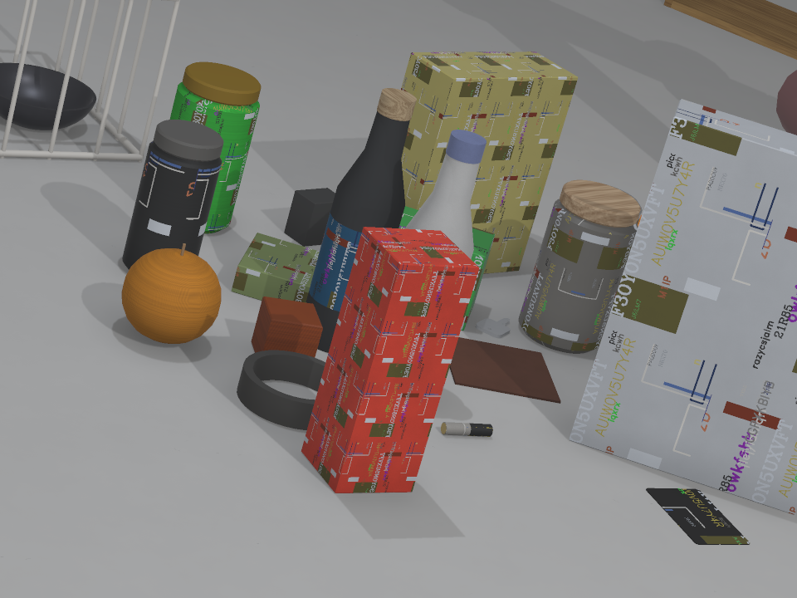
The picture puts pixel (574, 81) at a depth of 2.29 metres.
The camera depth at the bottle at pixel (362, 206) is 2.03 metres.
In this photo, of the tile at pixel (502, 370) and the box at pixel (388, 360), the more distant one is the tile.
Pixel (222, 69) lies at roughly 2.24 metres from the camera.
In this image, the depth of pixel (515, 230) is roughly 2.34 metres.
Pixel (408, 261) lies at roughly 1.79 metres from the camera.
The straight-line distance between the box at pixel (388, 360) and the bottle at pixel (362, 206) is 0.25 metres.
